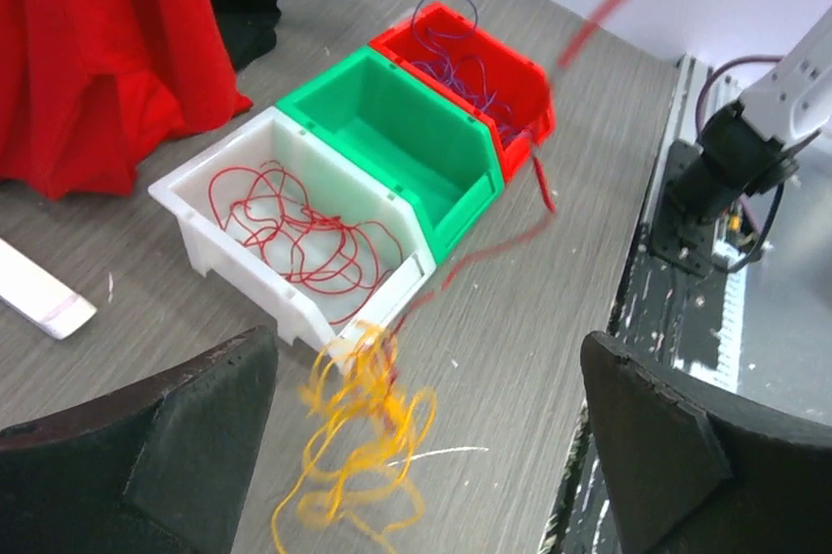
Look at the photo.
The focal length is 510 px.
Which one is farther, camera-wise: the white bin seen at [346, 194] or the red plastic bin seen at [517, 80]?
The red plastic bin
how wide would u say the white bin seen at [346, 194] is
128 millimetres
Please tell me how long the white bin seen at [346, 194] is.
186 millimetres
